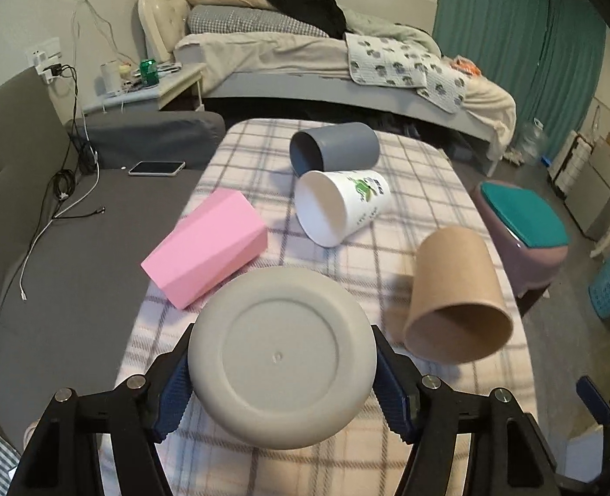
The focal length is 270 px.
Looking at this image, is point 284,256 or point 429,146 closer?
point 284,256

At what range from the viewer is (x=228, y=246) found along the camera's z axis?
19.5cm

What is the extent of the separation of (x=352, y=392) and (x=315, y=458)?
0.119 metres

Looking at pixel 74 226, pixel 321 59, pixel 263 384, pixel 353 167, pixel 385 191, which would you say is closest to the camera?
pixel 263 384

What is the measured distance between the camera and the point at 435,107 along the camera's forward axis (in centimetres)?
118.3

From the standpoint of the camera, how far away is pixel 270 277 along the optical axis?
0.092 m

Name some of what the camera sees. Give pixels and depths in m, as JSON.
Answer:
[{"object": "brown paper cup", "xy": [457, 294], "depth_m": 0.149}, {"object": "dark grey plastic cup", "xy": [335, 148], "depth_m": 0.285}, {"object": "table", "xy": [423, 187], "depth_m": 0.358}, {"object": "phone", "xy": [156, 168], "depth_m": 0.653}, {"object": "plain grey-white plastic cup", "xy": [282, 355], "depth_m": 0.077}, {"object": "pink faceted plastic cup", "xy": [205, 246], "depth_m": 0.188}]

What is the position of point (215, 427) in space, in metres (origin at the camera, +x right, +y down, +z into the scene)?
(-0.060, 0.124, 0.149)

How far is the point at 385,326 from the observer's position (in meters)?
0.215

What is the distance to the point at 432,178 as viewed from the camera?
14.94 inches

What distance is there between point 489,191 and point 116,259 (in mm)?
794

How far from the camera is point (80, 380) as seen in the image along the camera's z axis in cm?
29.5

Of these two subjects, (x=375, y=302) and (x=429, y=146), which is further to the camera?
(x=429, y=146)

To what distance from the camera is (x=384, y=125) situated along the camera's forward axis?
4.875 ft

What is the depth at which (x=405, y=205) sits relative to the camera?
32.4cm

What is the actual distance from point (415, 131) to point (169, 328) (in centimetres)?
169.6

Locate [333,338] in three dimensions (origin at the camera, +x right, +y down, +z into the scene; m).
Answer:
(0.009, 0.029, 0.082)

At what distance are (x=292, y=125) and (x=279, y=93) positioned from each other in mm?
934
